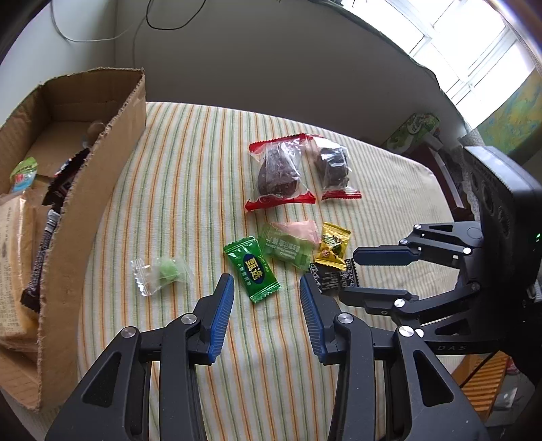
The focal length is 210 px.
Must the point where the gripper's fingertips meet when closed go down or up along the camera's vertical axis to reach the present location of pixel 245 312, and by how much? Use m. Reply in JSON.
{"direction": "down", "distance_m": 0.026}

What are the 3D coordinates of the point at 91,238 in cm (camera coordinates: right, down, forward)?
(-12.5, 0.9, 11.0)

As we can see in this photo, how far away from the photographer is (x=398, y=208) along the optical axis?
0.252 meters

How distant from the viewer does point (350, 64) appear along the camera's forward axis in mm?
459

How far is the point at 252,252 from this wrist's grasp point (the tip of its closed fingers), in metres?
0.027

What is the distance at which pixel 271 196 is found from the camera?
15.7 centimetres

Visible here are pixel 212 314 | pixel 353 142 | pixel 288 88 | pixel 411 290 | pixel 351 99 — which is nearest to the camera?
pixel 212 314

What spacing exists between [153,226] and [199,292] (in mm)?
59

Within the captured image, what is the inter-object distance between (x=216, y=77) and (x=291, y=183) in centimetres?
54.2

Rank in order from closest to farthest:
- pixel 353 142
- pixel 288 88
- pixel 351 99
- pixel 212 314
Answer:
pixel 212 314, pixel 353 142, pixel 288 88, pixel 351 99

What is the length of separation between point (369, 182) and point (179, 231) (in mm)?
232

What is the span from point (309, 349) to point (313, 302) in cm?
8.0

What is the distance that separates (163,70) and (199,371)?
66.5 centimetres

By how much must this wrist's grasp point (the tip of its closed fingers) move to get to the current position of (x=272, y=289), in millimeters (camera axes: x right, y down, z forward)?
(4, 12, 18)

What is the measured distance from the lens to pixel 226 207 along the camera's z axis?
16.5 centimetres

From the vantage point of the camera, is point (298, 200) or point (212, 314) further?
point (298, 200)

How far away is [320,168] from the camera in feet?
0.678

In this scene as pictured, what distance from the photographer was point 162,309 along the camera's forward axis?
119 millimetres

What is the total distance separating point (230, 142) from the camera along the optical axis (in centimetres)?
19.3

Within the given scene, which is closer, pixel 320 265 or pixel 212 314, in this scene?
pixel 212 314

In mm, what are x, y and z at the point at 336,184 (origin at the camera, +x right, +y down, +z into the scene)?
(71, -42, 201)

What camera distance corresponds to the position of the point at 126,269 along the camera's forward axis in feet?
0.393

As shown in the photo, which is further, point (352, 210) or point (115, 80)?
point (352, 210)

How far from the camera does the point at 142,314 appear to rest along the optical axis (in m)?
0.112

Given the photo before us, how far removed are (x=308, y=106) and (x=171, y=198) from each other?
2.140 ft

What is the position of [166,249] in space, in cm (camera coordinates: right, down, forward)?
(-7.1, 1.6, 13.6)

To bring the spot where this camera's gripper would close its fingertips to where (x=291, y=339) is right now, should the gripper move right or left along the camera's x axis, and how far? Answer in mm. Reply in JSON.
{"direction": "right", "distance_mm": 19}
